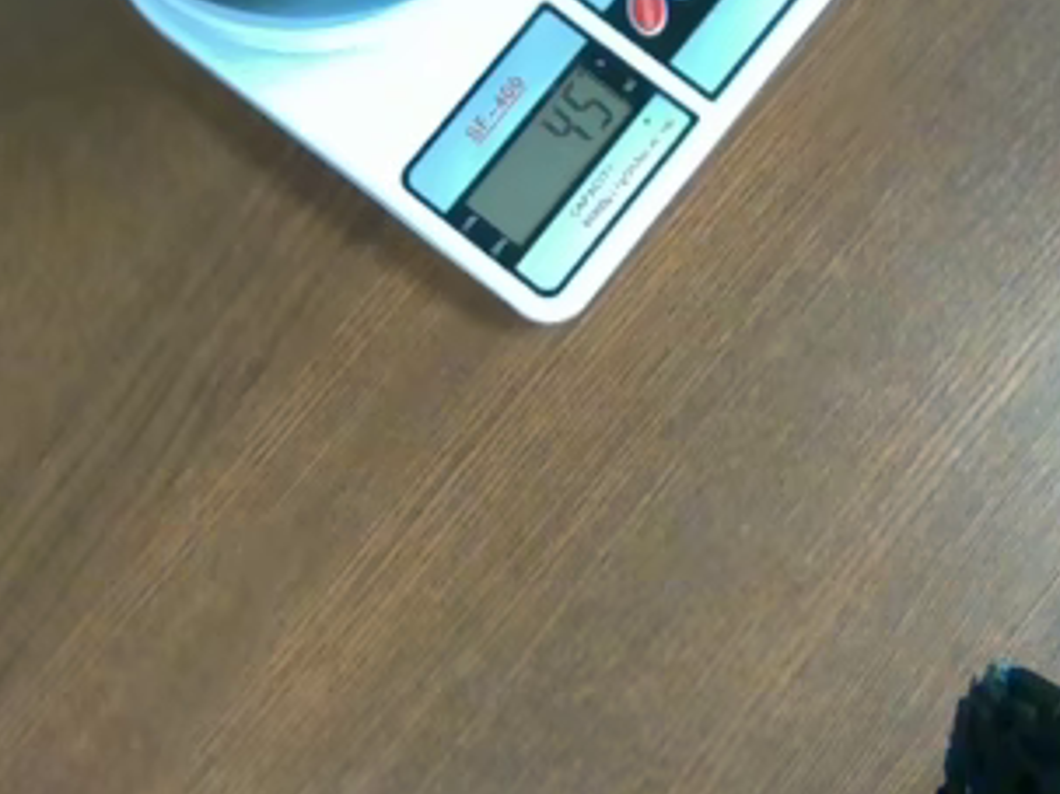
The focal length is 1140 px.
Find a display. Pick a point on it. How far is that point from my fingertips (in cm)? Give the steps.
Where the fingertips would meet: at (432, 719), depth ≈ 9.5 cm
Display: at (585, 110), depth ≈ 32.1 cm
Forward = object depth - fingertip depth = 32.1 - 9.5 = 22.6 cm
Right of the fingertips ≈ 4.1 cm
Down from the fingertips ≈ -9.2 cm
Straight-line distance = √(forward² + right² + down²) = √(22.6² + 4.1² + (-9.2)²) = 24.7 cm
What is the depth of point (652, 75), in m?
0.323
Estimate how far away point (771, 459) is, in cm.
31.4
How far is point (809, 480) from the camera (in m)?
0.311
